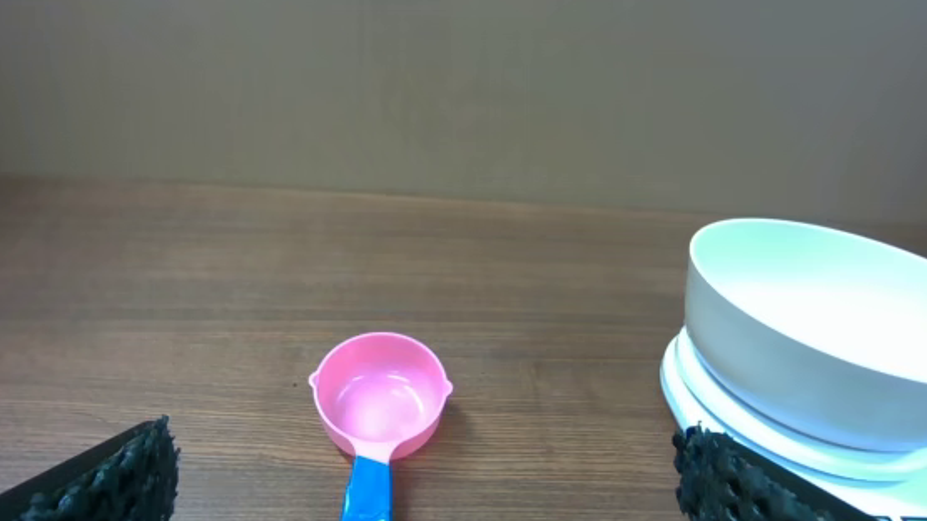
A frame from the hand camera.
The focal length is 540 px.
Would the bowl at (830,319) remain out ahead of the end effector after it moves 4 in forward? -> Yes
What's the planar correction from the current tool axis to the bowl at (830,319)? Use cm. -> right 26.5 / down 12.2
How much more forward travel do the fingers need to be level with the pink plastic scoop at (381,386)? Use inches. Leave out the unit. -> 7.7
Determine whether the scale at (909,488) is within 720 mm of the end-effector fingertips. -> Yes
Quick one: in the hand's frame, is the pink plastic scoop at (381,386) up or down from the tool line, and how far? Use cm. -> down 14.2
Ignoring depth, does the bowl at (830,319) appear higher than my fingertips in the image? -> Yes
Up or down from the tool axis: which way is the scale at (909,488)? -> down
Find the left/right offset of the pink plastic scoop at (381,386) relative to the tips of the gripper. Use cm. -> left 3.6
